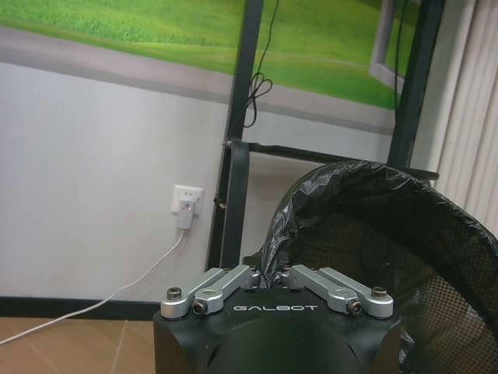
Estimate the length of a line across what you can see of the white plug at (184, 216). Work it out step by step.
Physical size ≈ 8.3 cm
Endpoints: (183, 228), (187, 200)
Size in pixels = sqrt((187 - 183)^2 + (228 - 200)^2) = 28 px
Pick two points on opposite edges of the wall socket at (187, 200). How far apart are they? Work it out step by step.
Physical size ≈ 8.5 cm
Endpoints: (173, 198), (201, 202)
Size in pixels = sqrt((201 - 173)^2 + (202 - 198)^2) = 28 px
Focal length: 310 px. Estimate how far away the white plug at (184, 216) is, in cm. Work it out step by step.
Depth = focal length * physical size / size in pixels = 310 * 8.3 / 28 = 91.9 cm
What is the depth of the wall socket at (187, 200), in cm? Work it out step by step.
Depth = focal length * physical size / size in pixels = 310 * 8.5 / 28 = 94.1 cm
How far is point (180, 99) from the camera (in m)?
0.877
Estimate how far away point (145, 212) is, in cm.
90.8
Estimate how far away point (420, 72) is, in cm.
89.4
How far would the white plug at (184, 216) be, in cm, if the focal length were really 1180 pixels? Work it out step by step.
Depth = focal length * physical size / size in pixels = 1180 * 8.3 / 28 = 349.8 cm
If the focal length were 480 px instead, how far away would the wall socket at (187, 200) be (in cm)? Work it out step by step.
Depth = focal length * physical size / size in pixels = 480 * 8.5 / 28 = 145.7 cm
